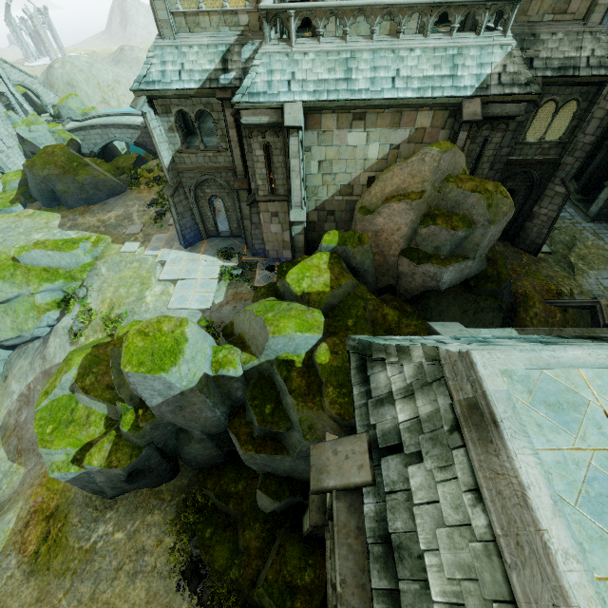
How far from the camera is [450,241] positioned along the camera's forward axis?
12133 mm

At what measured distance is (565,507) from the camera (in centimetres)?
284

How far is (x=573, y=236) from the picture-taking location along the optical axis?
67.9 feet

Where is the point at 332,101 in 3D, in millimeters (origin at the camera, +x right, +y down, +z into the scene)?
(1091, -7897, 11836)

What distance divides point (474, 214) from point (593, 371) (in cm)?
977

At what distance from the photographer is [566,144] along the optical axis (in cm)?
1523

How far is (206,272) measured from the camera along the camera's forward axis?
709 inches

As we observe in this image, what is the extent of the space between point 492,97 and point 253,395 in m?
14.3

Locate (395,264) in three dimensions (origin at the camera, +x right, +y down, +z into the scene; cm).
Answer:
(413, -178, 1370)

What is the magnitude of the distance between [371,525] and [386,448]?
96 centimetres

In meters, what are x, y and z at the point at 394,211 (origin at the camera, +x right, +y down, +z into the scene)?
(3.70, -3.78, 12.41)

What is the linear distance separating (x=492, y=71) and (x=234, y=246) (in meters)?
15.0

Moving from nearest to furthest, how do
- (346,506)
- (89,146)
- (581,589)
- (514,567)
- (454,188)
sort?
(581,589)
(514,567)
(346,506)
(454,188)
(89,146)

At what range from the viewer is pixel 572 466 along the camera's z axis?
10.1ft

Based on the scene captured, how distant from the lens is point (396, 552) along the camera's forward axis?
365cm

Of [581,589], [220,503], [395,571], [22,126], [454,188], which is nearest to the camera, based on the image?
[581,589]

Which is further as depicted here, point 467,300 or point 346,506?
point 467,300

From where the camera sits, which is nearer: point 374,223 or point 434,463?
point 434,463

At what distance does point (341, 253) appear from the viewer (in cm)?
1274

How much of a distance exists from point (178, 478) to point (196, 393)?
759cm

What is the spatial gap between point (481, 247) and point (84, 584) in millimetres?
20676

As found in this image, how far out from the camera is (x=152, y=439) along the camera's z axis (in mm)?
10602

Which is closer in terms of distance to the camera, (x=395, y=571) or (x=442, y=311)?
(x=395, y=571)
